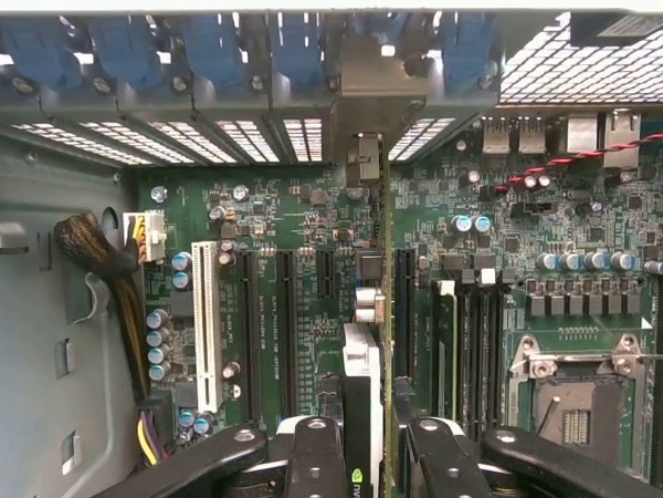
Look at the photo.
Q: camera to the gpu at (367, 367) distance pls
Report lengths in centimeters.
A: 12.7 centimeters
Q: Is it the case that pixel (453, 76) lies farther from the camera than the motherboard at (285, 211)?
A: no
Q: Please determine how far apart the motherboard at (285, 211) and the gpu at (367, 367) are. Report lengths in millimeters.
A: 118 millimeters
